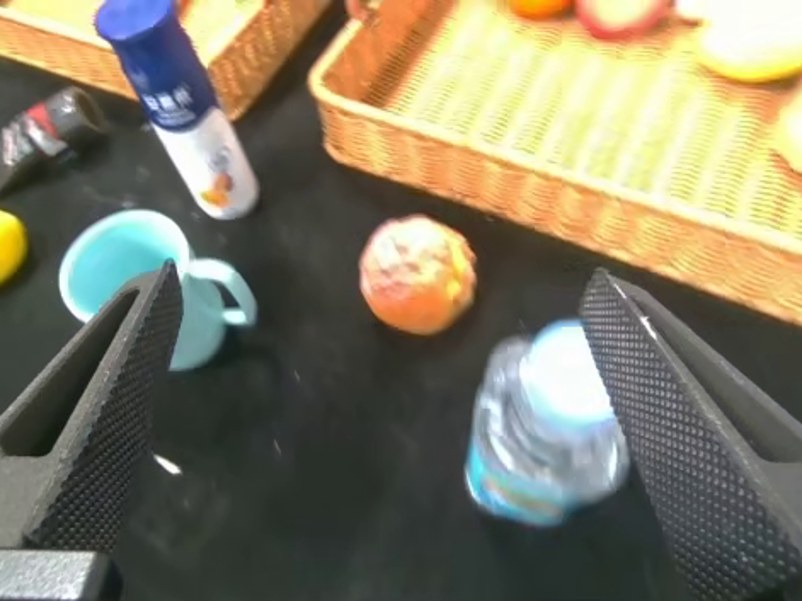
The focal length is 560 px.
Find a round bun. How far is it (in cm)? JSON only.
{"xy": [419, 271], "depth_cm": 34.5}
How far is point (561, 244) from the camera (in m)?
0.395
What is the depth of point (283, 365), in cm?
38.8
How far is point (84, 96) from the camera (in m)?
0.504
